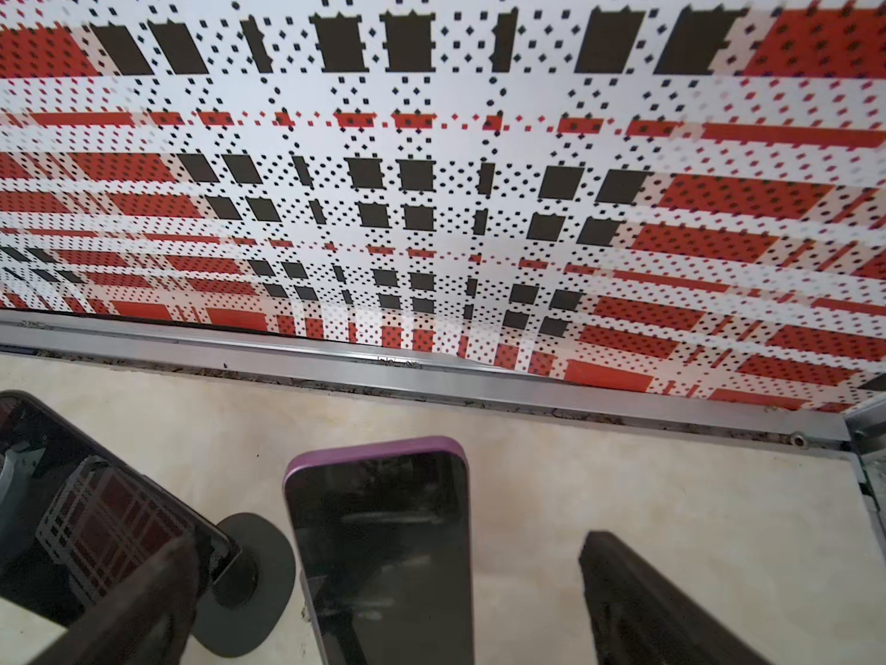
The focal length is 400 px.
How far must the fingertips go to be at the phone at pixel (376, 500), in centimetres? No need to be exact. Don't use digits.
Six centimetres.

